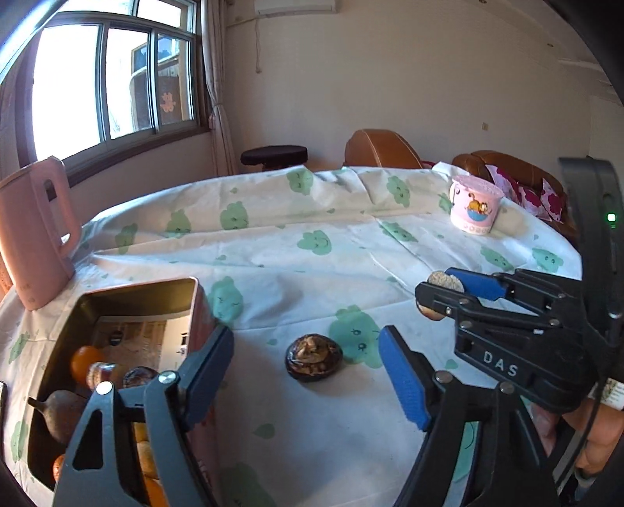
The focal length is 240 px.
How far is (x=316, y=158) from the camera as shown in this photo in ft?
7.46

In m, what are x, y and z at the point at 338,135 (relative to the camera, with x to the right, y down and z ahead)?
(0.335, -1.312, 2.118)

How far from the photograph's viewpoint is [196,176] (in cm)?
180.2

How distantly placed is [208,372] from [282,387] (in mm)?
89

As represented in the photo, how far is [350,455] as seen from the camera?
112mm

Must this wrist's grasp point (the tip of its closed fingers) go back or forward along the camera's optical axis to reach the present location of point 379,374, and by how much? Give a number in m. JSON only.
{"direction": "forward", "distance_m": 0.031}

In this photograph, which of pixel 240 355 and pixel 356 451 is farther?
pixel 240 355

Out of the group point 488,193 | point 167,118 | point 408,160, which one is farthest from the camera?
point 167,118

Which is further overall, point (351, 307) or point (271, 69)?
point (271, 69)

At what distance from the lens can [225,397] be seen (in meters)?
0.14

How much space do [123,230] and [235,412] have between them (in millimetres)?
342

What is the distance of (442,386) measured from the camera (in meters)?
0.07

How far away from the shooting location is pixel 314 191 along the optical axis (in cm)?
36.7

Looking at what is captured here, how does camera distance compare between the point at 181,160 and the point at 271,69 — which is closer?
the point at 181,160

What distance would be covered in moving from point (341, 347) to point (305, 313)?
0.156ft

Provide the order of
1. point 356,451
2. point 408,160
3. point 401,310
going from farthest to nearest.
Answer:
1. point 408,160
2. point 401,310
3. point 356,451

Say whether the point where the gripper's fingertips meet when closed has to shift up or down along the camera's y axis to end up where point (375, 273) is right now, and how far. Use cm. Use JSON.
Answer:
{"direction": "up", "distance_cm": 2.7}

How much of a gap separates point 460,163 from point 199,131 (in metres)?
2.53

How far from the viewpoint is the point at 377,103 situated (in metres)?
1.87

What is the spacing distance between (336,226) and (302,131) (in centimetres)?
220.0

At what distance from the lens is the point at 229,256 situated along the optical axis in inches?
11.35

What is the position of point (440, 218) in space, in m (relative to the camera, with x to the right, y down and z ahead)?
(0.247, -0.088, 0.378)

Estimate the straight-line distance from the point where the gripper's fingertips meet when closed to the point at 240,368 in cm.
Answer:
7.5

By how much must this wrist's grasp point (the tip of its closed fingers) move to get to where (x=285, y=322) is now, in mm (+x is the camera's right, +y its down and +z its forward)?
(-17, 14, 74)

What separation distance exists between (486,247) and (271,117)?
2.37 m

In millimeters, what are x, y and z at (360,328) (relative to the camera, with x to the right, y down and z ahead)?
(48, 53, 197)

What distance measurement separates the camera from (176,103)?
1.48 m
